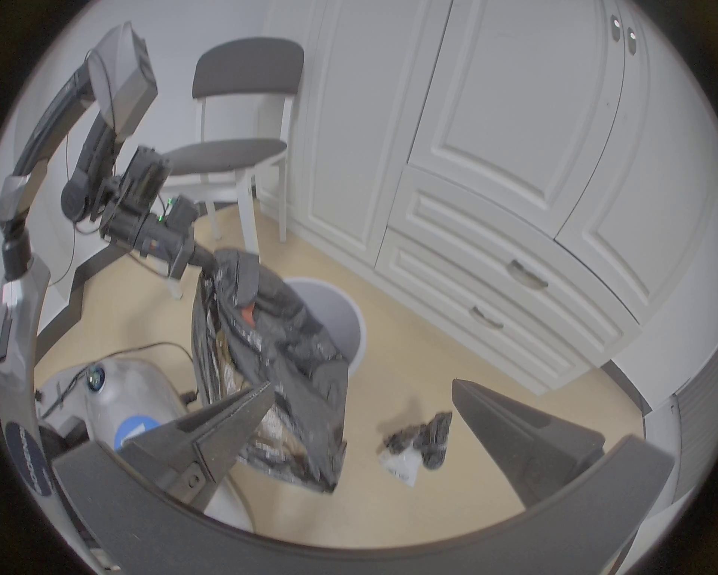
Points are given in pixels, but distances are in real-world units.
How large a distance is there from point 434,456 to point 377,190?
64.5 centimetres

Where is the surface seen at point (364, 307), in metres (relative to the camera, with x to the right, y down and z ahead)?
(0.018, 0.066, 0.676)

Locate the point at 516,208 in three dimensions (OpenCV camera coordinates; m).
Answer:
(0.349, -0.176, 0.338)

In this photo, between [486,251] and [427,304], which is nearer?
[486,251]

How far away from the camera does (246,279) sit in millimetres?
245

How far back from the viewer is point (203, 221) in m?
0.860

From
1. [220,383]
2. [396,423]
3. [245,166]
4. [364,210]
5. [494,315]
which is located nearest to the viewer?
[220,383]

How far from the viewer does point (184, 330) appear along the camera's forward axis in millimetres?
462

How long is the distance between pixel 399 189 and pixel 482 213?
0.220 metres

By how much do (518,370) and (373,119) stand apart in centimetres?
89.4

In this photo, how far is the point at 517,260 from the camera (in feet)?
1.245

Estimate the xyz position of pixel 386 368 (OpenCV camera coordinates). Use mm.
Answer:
(79, 230, 528)

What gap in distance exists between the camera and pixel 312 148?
576 mm

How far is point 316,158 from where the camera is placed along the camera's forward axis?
1.936ft

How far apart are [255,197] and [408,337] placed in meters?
1.239

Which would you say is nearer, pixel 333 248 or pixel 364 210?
pixel 364 210

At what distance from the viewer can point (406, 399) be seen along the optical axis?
1.546ft

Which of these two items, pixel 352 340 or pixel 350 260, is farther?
pixel 350 260

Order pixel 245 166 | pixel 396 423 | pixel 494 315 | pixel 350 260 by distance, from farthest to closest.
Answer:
1. pixel 350 260
2. pixel 494 315
3. pixel 396 423
4. pixel 245 166

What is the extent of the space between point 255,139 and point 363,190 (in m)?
0.393

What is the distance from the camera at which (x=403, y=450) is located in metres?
0.313

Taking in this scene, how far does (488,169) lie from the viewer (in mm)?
335

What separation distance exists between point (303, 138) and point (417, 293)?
0.678 m
